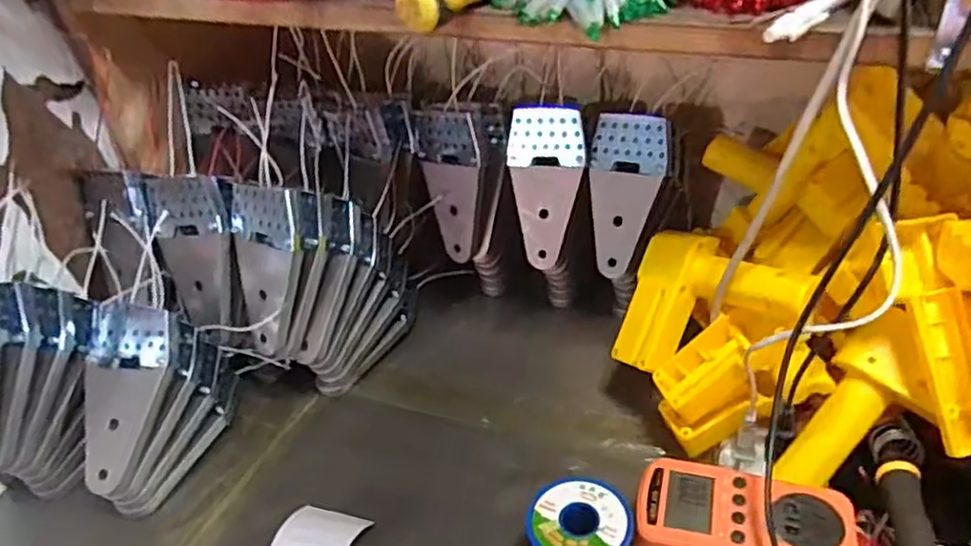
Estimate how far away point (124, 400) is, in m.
0.489
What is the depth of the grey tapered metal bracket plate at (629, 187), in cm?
58.0
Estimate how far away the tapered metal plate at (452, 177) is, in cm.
59.4
